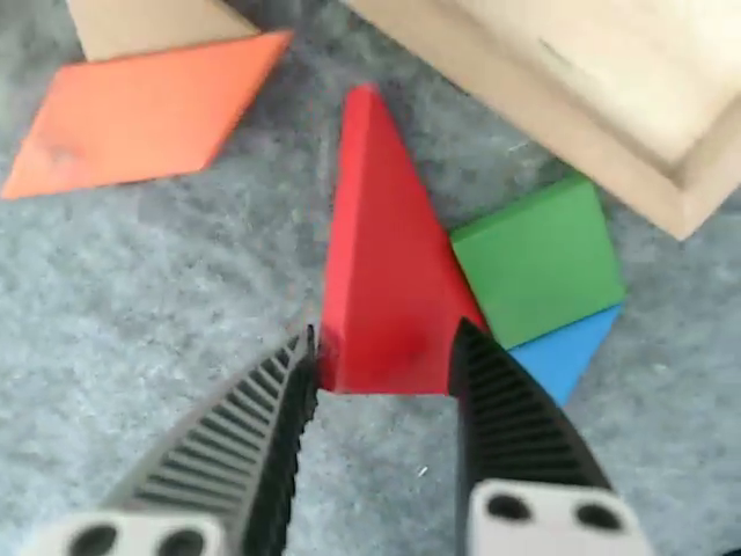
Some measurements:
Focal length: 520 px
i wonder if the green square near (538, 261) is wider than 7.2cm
No

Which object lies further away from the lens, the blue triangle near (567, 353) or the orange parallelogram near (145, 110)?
The more distant is the blue triangle.

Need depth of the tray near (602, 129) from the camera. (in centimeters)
Roughly 13cm from the viewpoint.

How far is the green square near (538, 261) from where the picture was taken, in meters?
0.13m.

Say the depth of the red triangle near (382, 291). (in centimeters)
12cm, roughly.

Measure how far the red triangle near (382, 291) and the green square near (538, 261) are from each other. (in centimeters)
They're about 4cm apart.

